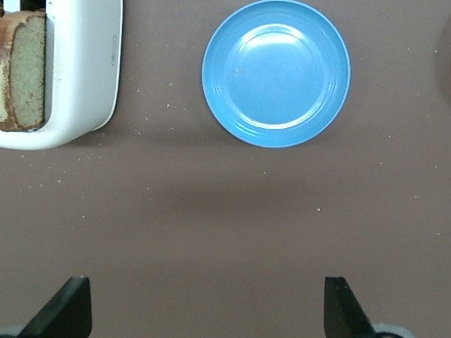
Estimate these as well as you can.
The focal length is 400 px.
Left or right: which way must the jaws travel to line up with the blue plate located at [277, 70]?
Right.
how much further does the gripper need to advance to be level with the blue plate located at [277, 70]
0.395 meters.
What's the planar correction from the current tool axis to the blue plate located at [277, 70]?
0.069 meters to the right / 0.118 meters up.
